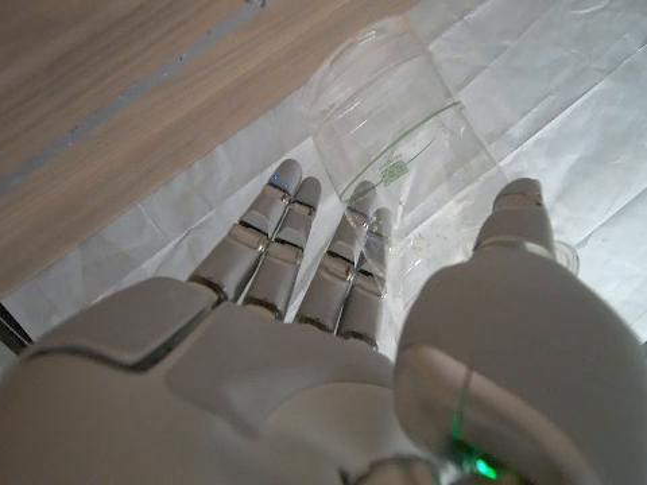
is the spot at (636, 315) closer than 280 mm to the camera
Nope
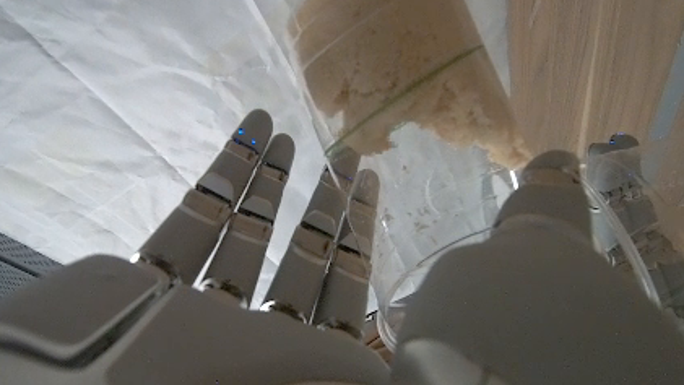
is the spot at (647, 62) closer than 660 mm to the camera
Yep
